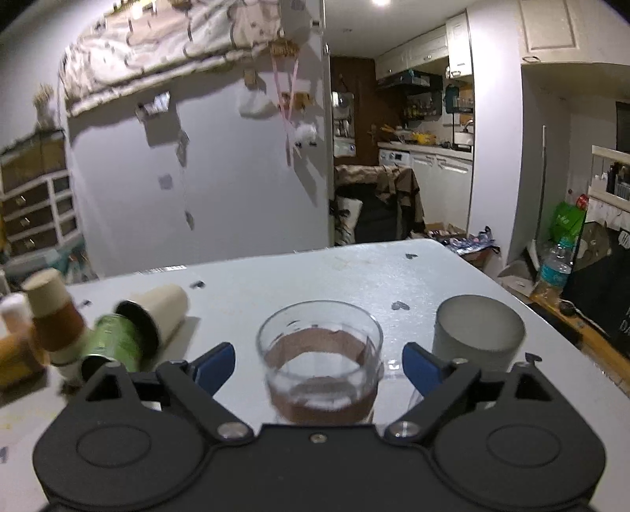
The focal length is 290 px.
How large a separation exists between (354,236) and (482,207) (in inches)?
37.64

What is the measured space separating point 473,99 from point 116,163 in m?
1.975

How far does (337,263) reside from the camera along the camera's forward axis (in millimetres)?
556

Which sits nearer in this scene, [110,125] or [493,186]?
[110,125]

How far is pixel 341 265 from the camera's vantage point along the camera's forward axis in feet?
1.793

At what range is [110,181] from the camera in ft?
3.058

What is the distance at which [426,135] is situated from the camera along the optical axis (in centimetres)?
241.4

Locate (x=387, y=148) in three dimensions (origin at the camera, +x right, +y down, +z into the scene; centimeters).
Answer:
(68.0, -129.5, 278.0)

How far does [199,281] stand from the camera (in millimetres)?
509

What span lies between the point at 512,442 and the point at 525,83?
174.4 cm

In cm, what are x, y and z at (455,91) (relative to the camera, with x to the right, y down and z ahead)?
(121.5, -165.3, 208.1)

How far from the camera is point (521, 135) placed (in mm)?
1145

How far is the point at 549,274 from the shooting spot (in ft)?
3.837

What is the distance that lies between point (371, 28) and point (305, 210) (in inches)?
75.52

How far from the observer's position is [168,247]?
1.111 meters

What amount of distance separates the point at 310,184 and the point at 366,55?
2531 millimetres

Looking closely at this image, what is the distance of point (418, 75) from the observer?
216.9 centimetres

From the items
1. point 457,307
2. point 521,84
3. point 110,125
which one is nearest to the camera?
point 457,307

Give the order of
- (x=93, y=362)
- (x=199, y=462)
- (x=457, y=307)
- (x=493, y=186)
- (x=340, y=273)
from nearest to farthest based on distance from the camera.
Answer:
(x=199, y=462)
(x=457, y=307)
(x=93, y=362)
(x=340, y=273)
(x=493, y=186)

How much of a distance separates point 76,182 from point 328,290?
1.208m

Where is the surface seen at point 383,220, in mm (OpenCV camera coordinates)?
(283, -242, 1305)

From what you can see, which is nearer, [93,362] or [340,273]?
[93,362]

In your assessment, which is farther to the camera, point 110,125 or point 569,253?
point 569,253
